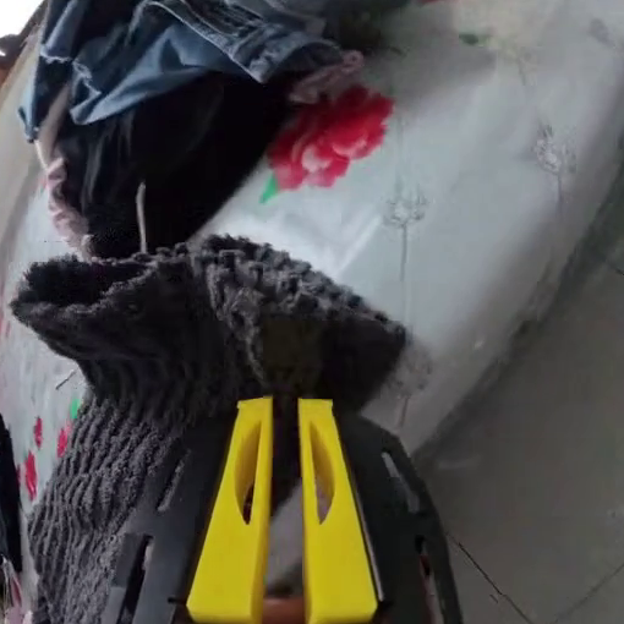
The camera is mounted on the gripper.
Of the surface at (433, 308) and the surface at (137, 219), which sits deeper in the scene?
(A) the surface at (433, 308)
(B) the surface at (137, 219)

B

Could you estimate how far the surface at (430, 386) is from the camera?
(A) 13.0 cm
(B) 7.5 cm
(C) 4.3 cm
(D) 22.7 cm

D

Which is nearer to us in this shot, the surface at (365, 195) or the surface at (359, 578)?
(A) the surface at (359, 578)
(B) the surface at (365, 195)

A

Is the surface at (509, 200) or is the surface at (330, 236) the farther one from the camera?
(A) the surface at (509, 200)
(B) the surface at (330, 236)

B

Using depth, how far is the surface at (137, 219) from the surface at (433, 308)?
(A) 34.7 cm
(B) 17.8 cm

A

